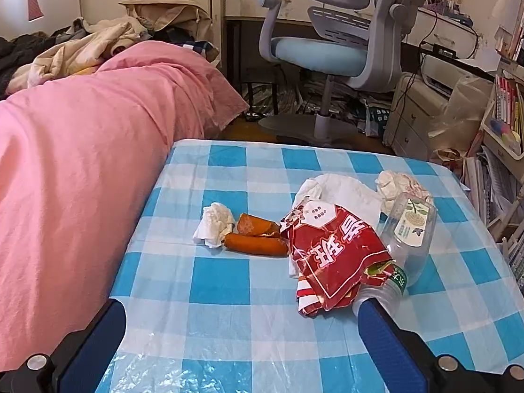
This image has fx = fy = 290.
[request] What's the straight distance from the red wrapper at x=334, y=247 over to the white tissue at x=217, y=223 (cm)?
[reply] I'd say 12.5 cm.
[request] How much is the width of the white tissue at x=217, y=223 (cm)?
[reply] Best guess: 3.4 cm.
[request] Which one is farther, camera-wise: the plastic bottle at x=407, y=231 or the white tissue at x=217, y=223?
[reply] Probably the white tissue.
[request] Tell me the distance from the viewpoint to the red wrapper at x=334, y=247. I need it in cm.
[reply] 26.5 cm.
